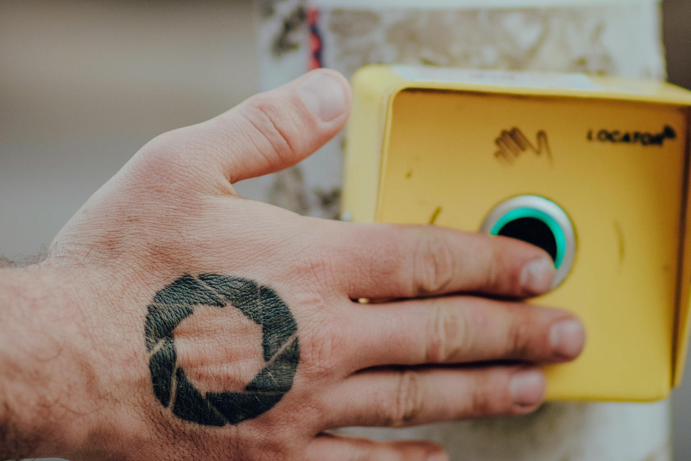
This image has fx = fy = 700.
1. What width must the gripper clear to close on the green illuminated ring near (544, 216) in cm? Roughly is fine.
To fit around the green illuminated ring near (544, 216), the fingers should spread 3 centimetres.
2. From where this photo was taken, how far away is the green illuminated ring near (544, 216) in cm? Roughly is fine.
Measured from the camera, the green illuminated ring near (544, 216) is 25 centimetres away.
